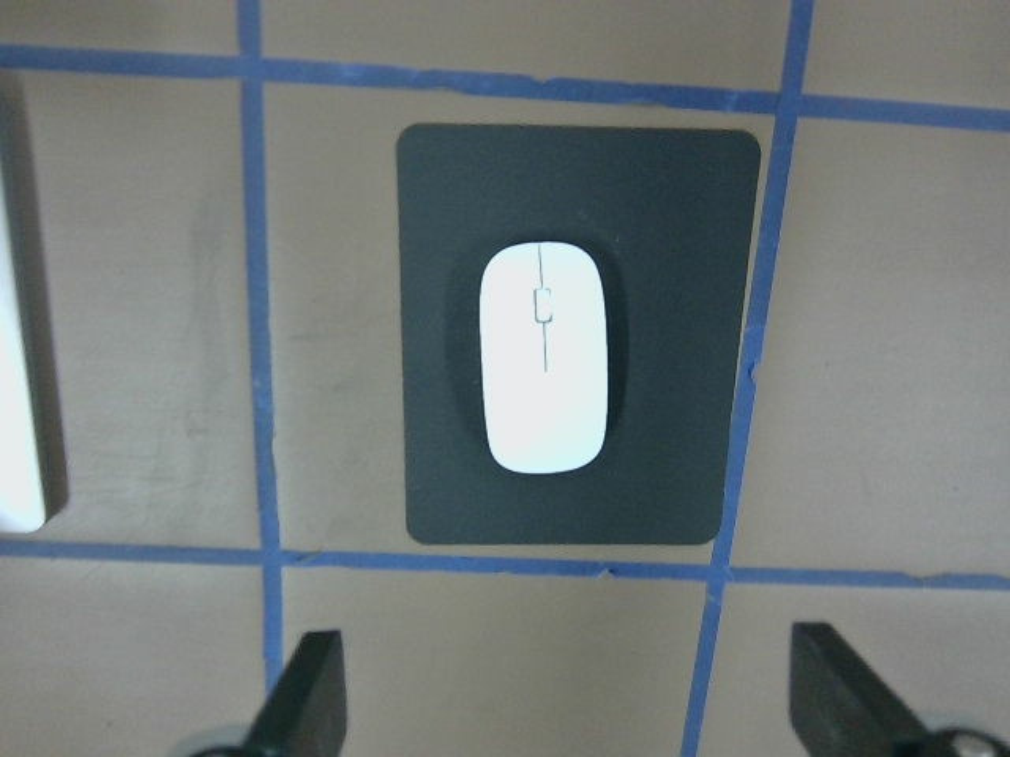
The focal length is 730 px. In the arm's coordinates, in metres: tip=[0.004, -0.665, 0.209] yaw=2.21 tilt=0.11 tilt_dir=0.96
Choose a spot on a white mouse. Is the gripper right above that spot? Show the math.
White mouse: at (542, 290)
Where the gripper would land: (520, 418)
Gap right in the image ≈ 0.011 m
Gap up in the image ≈ 0.059 m
Image right, in the arm's axes = (cos(yaw), sin(yaw)) = (cos(2.21), sin(2.21)) = (-0.597, 0.803)
Image up, in the arm's axes = (-sin(yaw), cos(yaw)) = (-0.803, -0.597)
Move = gap right · image right + gap up · image up = 0.011 · (-0.597, 0.803) + 0.059 · (-0.803, -0.597) = (-0.054, -0.026) m
Goal = tip + move = (0.004, -0.665) + (-0.054, -0.026) = (-0.050, -0.691) m
Length of the move = √((-0.054)² + (-0.026)²) = 0.060 m
Lined up (within 0.02 m)? 0.060 ≥ 0.02, so no
